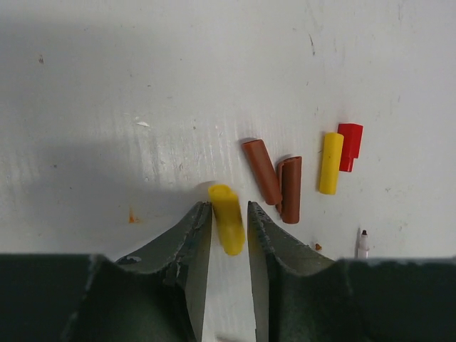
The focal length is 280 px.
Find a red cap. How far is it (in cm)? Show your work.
Position in the image: (350, 144)
Edge pixels: (350, 123), (350, 172)
Size in the image = 172 - 123 = 49 px
Real size ~ 3.4 cm
Depth = focal length * real size / size in the image = 280 * 3.4 / 49 = 19.4 cm
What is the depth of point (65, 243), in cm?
12.2
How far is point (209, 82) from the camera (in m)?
0.146
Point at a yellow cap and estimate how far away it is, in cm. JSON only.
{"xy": [228, 217], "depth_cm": 14.9}
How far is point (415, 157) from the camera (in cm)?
25.4
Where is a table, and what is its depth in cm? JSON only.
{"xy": [107, 85], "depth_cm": 12.2}
